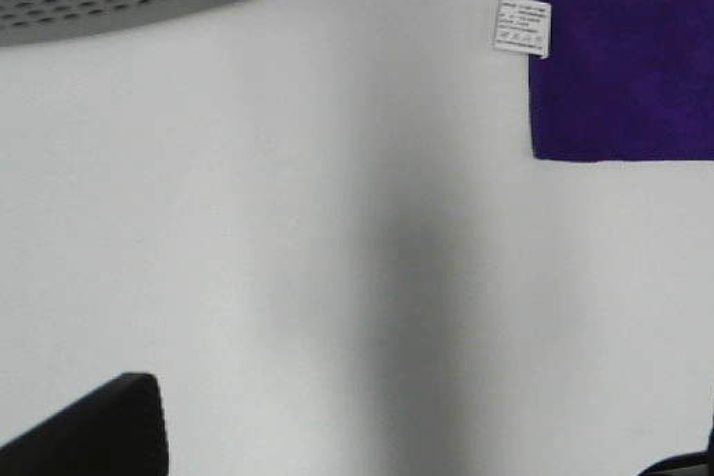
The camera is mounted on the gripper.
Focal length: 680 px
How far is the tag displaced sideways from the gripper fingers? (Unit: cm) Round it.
In the left-right direction, the tag is displaced from the claw by 5 cm to the right.
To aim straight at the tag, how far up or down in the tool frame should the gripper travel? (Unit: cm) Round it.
From the hand camera's perspective, the tag is offset from the gripper centerline by 5 cm up.
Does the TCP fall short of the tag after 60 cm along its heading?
No
